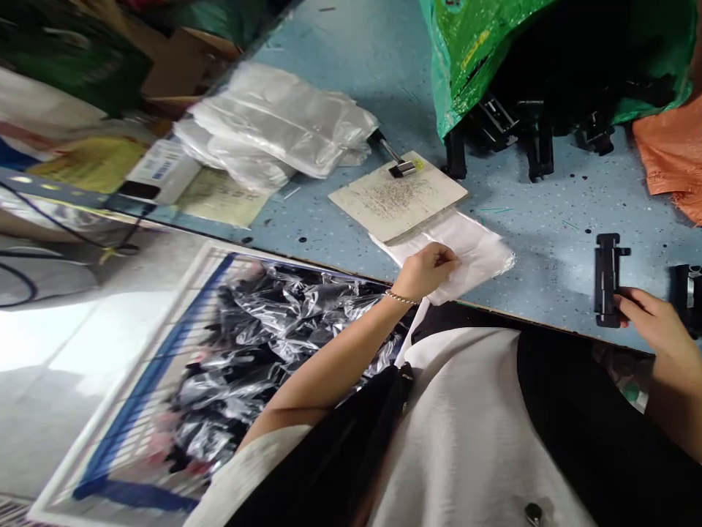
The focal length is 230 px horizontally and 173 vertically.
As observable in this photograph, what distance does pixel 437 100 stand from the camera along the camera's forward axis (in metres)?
0.409

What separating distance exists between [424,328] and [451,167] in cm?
43.6

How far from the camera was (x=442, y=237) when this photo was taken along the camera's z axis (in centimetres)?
39.2

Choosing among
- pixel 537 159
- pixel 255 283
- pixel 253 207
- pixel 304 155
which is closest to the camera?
pixel 537 159

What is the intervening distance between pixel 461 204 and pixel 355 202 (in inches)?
7.35

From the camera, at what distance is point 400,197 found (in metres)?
0.428

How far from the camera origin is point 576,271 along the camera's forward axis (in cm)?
28.5

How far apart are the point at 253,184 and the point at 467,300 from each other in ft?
1.468

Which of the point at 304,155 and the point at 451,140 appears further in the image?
the point at 304,155

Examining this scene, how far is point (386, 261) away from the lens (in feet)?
1.450

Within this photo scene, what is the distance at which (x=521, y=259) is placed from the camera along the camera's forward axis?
13.04 inches

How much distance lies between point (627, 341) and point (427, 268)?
383mm

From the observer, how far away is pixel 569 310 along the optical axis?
281 mm

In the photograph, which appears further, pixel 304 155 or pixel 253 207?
pixel 253 207

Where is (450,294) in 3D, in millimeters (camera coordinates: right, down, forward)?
(145, 70, 367)

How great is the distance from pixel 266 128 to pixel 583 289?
611mm

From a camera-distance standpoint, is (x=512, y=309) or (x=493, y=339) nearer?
(x=512, y=309)

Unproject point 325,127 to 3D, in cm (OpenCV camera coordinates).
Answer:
(-3.7, -29.3, 45.7)

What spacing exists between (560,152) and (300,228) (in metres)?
0.538

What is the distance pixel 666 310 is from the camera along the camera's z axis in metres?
0.144

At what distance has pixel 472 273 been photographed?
36.2cm

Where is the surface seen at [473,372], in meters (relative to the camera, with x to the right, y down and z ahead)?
(0.149, 0.203, 0.290)

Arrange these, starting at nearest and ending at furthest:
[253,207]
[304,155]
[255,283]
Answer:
[304,155] < [253,207] < [255,283]
